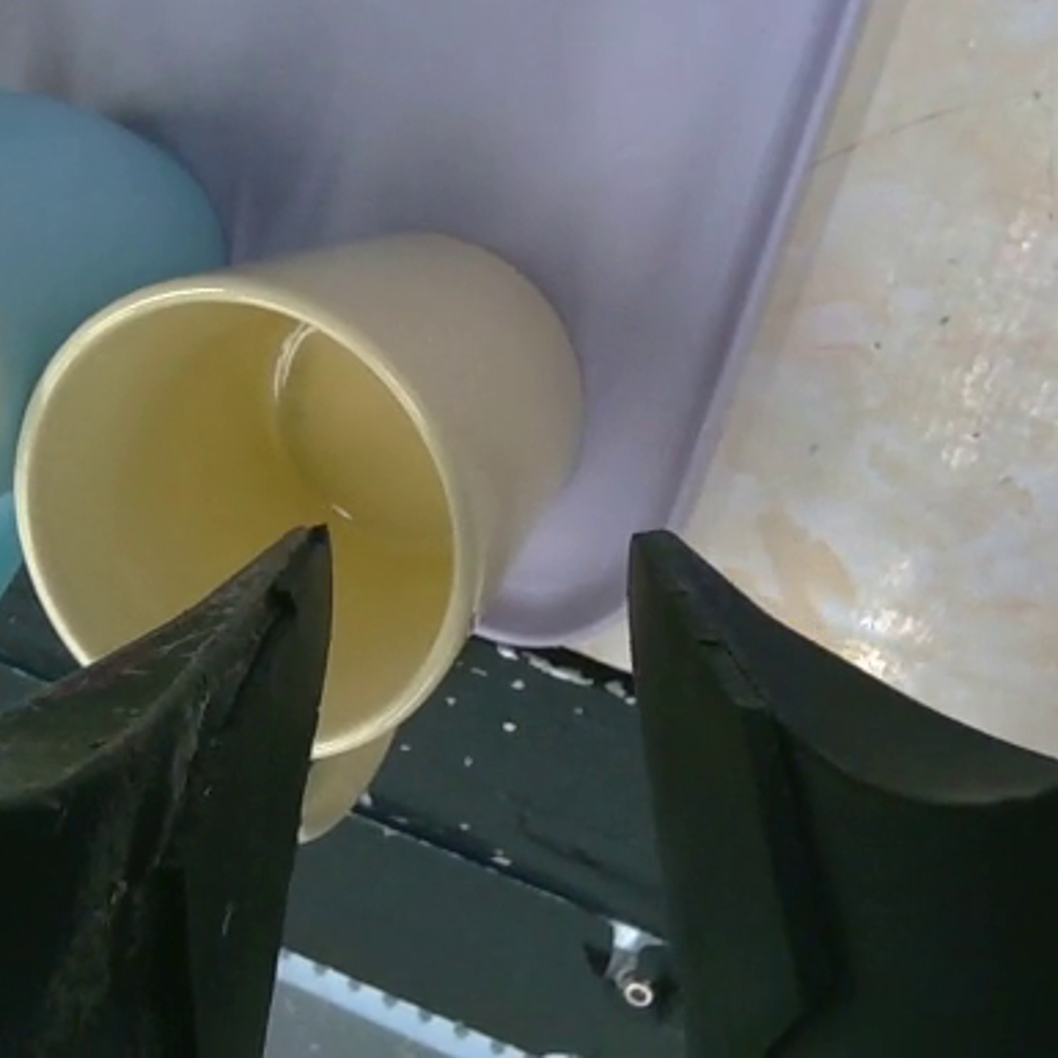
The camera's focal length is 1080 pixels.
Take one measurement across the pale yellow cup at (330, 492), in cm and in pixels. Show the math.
Physical size ≈ 7.5 cm
Opposite edges: (90, 322), (483, 600)
Size in the image = √((483 − 90)² + (600 − 322)²) = 481 px
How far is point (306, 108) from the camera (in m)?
0.25
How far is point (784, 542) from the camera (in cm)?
25.0
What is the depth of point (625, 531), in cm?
25.4
